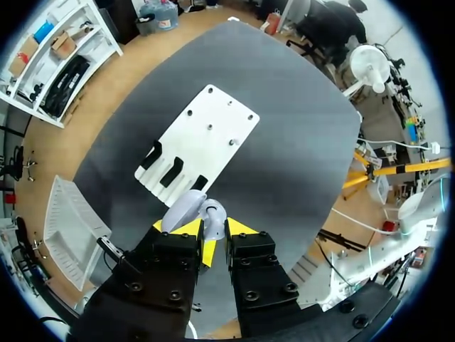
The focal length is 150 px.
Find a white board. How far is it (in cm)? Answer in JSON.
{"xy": [212, 127], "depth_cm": 33.3}
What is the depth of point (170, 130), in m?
0.333
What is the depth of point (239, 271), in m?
0.062
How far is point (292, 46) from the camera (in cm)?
136.7
